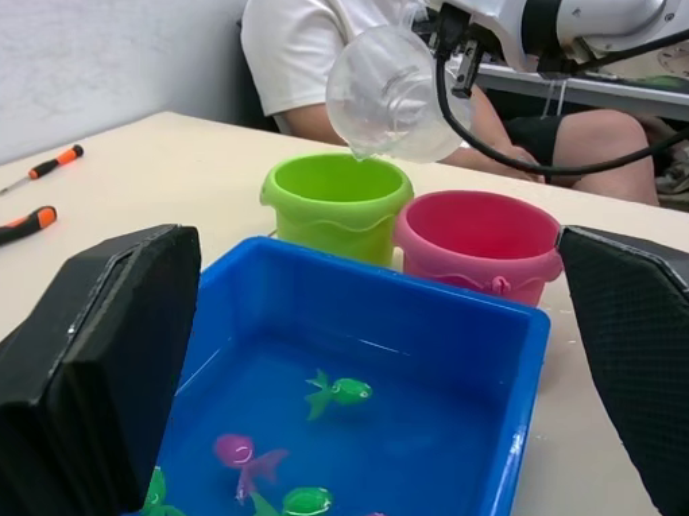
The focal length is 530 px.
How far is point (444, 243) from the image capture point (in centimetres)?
39.1

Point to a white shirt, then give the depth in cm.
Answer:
(318, 23), 84.2 cm

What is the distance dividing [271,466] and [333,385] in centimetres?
6.7

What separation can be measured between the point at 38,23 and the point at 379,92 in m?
0.532

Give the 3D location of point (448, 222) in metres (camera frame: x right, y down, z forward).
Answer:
(0.074, -0.026, 0.385)

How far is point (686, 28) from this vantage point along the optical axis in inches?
11.46

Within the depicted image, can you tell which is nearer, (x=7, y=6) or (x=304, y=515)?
(x=304, y=515)

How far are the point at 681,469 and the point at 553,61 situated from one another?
33.4 centimetres

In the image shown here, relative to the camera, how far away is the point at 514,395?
0.233 meters

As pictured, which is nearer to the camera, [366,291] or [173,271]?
[173,271]

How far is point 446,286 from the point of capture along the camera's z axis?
30.0 centimetres

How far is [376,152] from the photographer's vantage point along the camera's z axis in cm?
41.5

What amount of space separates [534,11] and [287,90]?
0.578 metres

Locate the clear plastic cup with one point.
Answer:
(386, 92)

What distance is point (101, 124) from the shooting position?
0.758 meters

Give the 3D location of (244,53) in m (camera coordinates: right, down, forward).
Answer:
(-0.184, -0.374, 0.962)

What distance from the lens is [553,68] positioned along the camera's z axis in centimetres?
35.1

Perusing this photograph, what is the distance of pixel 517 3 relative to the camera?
32.8 centimetres

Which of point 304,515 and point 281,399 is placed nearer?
point 304,515
